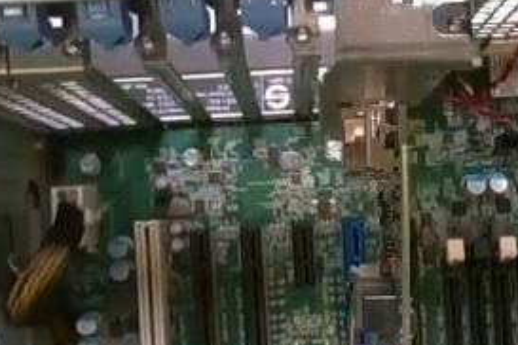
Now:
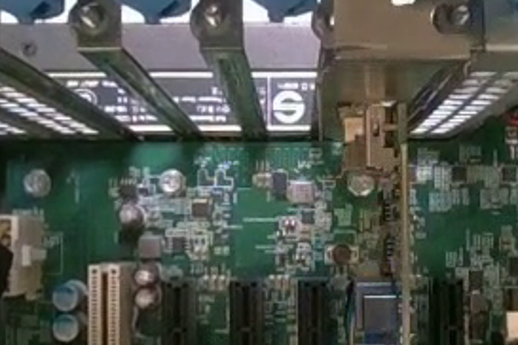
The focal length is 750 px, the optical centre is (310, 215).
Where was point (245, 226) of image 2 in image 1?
[249, 188]
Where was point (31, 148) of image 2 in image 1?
[83, 139]
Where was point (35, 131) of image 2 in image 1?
[90, 124]
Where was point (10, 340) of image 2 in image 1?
[77, 283]
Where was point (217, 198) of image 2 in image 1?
[226, 168]
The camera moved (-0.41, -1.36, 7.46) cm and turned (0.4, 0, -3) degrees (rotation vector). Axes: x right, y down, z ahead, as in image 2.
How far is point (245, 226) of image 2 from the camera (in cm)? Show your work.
Match in image 1: (249, 188)
Lens distortion: small
Without the rotation = (249, 188) rotated by (-0.4, 0, 3) degrees = (250, 190)
Disparity in y = 190 - 226 = -36 px
Pixels from centre = 190 - 215 = -25 px
Depth = (focal length * move down - pixels from centre * move ahead) / disparity = (750 * (-1.36) - (-25) * 7.46) / (-36) = (-1020 - (-186.5)) / (-36) = -833.5 / (-36) = 23.2 cm
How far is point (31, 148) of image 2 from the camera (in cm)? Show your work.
Match in image 1: (83, 139)
Lens distortion: small
Without the rotation = (83, 139) rotated by (-0.4, 0, 3) degrees = (87, 133)
Disparity in x = 87 - 31 = 56 px
Pixels from centre = 87 - 310 = -223 px
Depth = (focal length * move right - pixels from centre * move ahead) / disparity = (750 * (-0.41) - (-223) * 7.46) / 56 = (-307.5 - (-1663.58)) / 56 = 1356.08 / 56 = 24.2 cm
